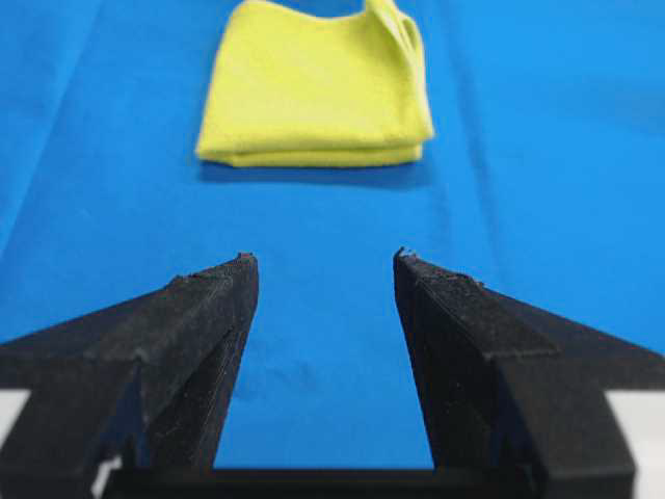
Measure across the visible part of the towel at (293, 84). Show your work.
True span ≈ 14.4 cm
Opposite edges: (210, 84), (425, 84)
Apparent span = 425 - 210 = 215 px
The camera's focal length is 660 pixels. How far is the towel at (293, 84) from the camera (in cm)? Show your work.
Distance from the camera = focal length × true span / apparent span = 660 × 14.4 / 215 = 44.2 cm
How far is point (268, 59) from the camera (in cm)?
46.0
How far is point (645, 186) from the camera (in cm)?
41.0
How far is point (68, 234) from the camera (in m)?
0.383
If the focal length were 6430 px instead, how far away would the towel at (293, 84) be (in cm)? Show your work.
Distance from the camera = focal length × true span / apparent span = 6430 × 14.4 / 215 = 430.7 cm
